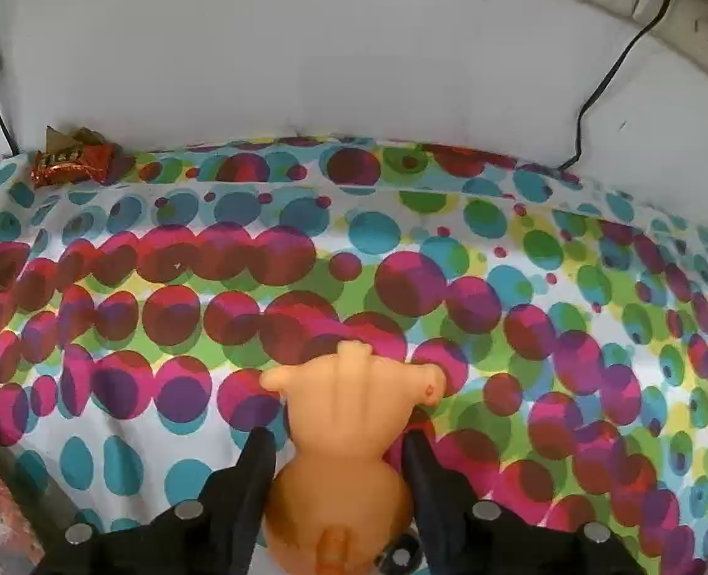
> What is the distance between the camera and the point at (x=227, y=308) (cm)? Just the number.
16.1
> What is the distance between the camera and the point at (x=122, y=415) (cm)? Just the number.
13.5
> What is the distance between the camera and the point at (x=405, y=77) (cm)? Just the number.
17.3
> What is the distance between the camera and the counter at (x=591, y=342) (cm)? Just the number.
16.0
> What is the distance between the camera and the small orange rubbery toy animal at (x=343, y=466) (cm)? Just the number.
9.1
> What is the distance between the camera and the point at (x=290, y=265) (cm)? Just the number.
17.2
